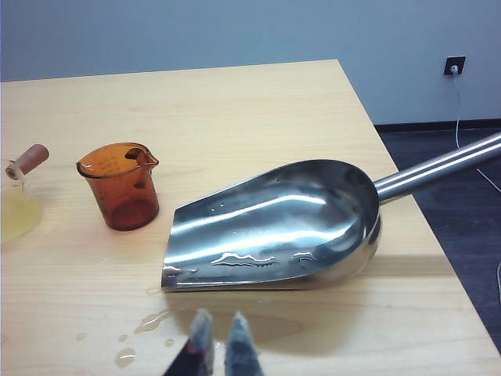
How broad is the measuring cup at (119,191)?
I'd estimate 5.1cm.
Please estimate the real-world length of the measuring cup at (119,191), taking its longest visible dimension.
Somewhere around 7.9cm.
